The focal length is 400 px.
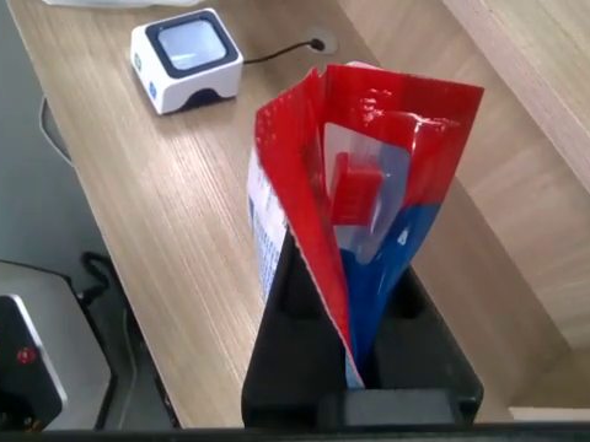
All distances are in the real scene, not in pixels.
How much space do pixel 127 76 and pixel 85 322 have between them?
1.870 feet

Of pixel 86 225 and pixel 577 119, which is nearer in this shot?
pixel 577 119

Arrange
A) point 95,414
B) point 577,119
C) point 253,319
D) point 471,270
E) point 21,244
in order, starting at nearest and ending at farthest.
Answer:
point 577,119 < point 253,319 < point 471,270 < point 95,414 < point 21,244

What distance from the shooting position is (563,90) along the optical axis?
11.64 inches

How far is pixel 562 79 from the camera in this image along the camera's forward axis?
0.301 metres

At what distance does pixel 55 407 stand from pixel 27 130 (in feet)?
2.678

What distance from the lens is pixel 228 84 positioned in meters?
0.499

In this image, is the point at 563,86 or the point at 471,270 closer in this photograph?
the point at 563,86

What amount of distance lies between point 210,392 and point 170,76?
1.121ft

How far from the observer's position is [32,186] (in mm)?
1107

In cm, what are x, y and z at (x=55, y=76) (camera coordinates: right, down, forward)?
(-28.5, -17.3, 47.2)

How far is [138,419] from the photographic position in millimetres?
995

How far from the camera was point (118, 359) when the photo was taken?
3.373 feet

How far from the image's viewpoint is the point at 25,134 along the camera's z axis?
1.157m

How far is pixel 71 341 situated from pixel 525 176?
856mm

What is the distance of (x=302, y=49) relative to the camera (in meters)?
0.610

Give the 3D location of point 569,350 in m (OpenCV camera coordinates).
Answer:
(0.350, 0.165, 0.504)

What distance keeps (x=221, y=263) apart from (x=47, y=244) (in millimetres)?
842

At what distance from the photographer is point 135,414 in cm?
99.8

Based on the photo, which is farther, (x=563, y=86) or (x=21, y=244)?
(x=21, y=244)

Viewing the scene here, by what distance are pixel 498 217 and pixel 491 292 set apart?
0.105 meters

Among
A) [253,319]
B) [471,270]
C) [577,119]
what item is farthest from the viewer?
[471,270]

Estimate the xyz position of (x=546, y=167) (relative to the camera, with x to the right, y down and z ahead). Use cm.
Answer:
(30.1, -6.5, 47.4)
